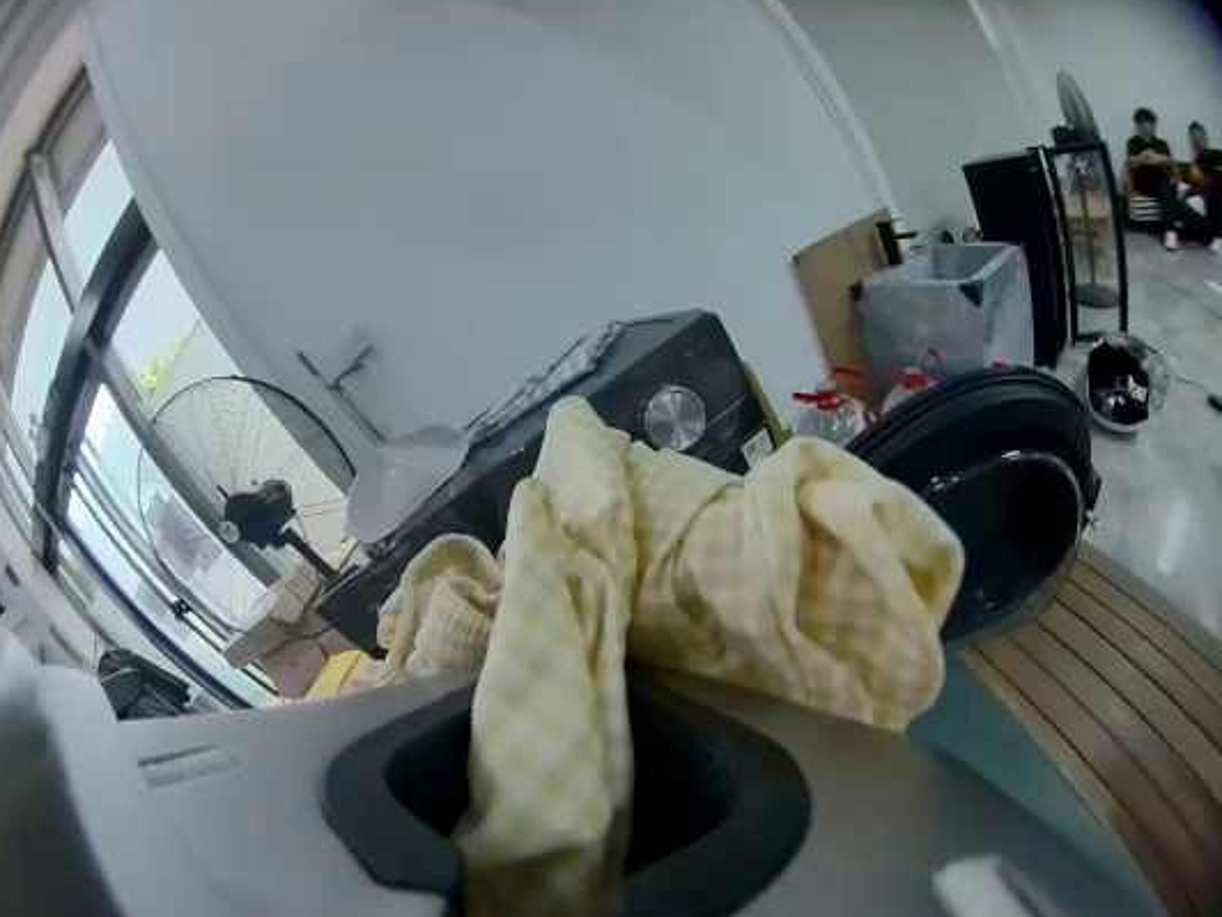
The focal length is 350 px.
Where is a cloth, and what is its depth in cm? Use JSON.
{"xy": [582, 357], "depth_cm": 41.4}
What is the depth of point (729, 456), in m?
0.345
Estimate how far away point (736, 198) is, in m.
0.825
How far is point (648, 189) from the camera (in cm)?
80.4
